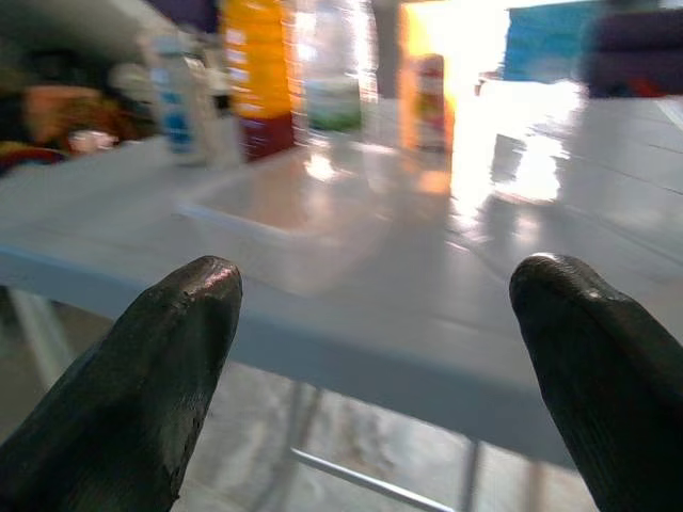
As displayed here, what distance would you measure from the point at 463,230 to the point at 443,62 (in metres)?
0.141

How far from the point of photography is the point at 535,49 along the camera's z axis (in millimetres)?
303

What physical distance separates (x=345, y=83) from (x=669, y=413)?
367 mm

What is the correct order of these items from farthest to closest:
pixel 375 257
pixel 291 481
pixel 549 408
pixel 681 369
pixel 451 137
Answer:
1. pixel 291 481
2. pixel 451 137
3. pixel 375 257
4. pixel 549 408
5. pixel 681 369

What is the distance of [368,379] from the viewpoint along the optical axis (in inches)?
7.72

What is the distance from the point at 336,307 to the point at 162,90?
385 mm

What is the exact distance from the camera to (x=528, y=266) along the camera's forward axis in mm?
95

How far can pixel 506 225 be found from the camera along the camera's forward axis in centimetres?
28.7

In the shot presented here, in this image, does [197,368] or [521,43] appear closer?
[197,368]

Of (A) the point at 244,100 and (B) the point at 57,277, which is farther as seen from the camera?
(A) the point at 244,100

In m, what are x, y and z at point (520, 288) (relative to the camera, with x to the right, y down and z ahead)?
(0.041, 0.008, 0.098)

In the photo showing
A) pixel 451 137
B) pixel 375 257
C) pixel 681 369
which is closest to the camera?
pixel 681 369

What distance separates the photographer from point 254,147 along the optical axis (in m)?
0.449

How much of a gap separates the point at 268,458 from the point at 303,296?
0.896m

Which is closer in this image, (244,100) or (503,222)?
(503,222)

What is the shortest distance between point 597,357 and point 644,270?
0.195 meters

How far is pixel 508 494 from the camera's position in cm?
87.1

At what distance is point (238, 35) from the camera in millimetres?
400

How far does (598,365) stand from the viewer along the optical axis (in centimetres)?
7.0

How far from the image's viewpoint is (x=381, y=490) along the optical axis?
88.9 cm

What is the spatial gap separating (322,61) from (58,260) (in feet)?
0.851

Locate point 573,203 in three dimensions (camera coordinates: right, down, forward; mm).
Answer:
(170, -35, 314)

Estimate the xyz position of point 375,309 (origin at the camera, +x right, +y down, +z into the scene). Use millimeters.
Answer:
(17, 29, 215)
